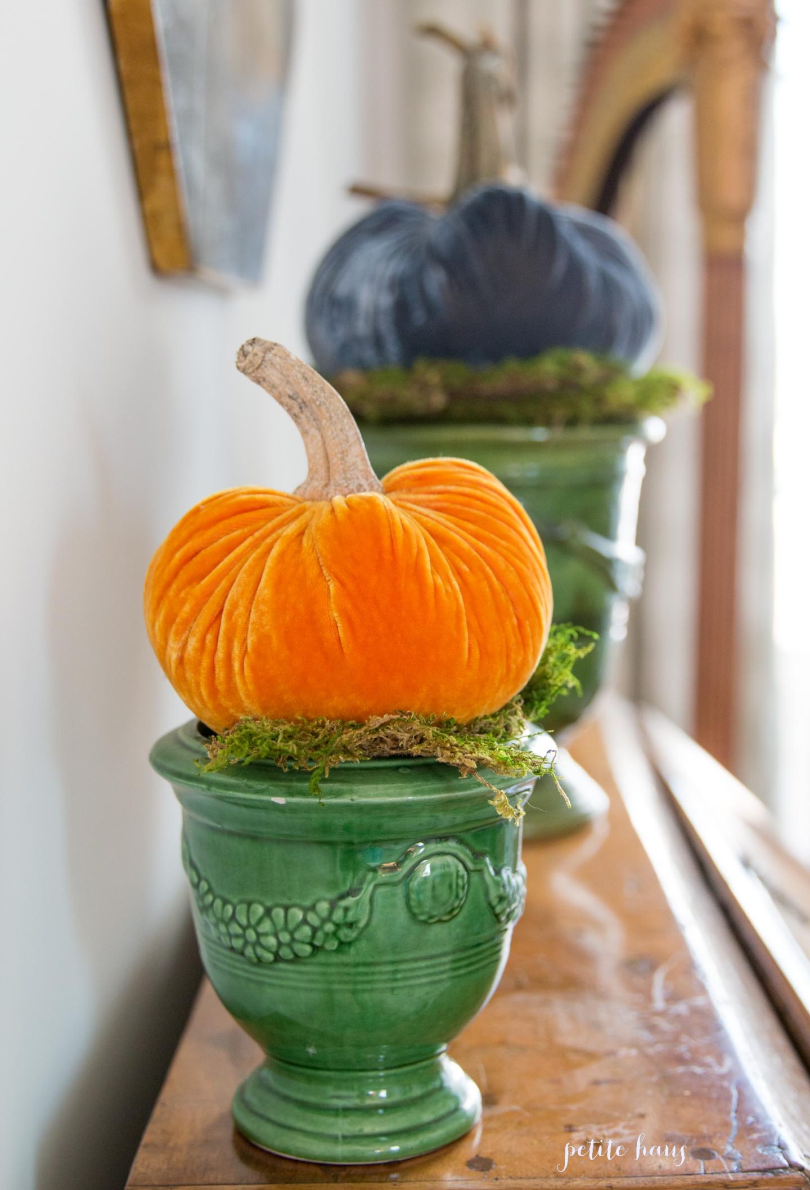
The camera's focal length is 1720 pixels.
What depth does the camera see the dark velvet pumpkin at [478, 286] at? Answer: Around 100.0cm.
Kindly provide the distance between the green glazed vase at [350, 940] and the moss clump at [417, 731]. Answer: Around 8.5cm.
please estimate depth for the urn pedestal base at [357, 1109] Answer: Around 69.5cm.
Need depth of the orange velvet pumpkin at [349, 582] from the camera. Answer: Around 64.4cm.
